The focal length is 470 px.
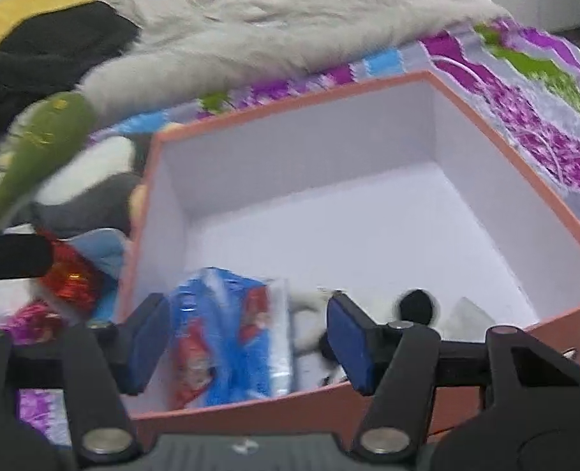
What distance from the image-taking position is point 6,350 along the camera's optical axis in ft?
0.247

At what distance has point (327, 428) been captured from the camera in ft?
0.817

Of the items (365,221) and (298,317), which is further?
(365,221)

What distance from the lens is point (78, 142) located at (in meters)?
0.502

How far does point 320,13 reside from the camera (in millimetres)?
856

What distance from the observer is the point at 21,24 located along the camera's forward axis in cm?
90.3

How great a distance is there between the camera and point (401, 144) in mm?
529

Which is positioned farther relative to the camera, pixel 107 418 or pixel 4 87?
pixel 4 87

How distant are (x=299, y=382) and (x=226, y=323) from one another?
74mm

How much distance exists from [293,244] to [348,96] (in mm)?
168

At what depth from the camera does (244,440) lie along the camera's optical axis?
0.060 m

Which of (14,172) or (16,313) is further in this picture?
(14,172)

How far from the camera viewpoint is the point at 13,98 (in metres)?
0.697

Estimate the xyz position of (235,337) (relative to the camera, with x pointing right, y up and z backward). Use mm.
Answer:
(-40, -78, -353)

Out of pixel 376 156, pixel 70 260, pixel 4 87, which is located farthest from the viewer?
pixel 4 87

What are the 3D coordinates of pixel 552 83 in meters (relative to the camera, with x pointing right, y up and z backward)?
(0.407, 0.219, -0.619)

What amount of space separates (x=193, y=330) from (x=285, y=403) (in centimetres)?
15.3

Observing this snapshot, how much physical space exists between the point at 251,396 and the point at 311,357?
66 millimetres

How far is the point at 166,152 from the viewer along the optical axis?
0.492m

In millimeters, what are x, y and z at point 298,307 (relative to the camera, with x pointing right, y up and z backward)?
(8, -63, -413)

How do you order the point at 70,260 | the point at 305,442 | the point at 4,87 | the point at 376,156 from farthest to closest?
the point at 4,87 > the point at 376,156 > the point at 70,260 > the point at 305,442

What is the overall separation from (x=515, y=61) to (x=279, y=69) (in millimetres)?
402

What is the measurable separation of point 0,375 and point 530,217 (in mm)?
360
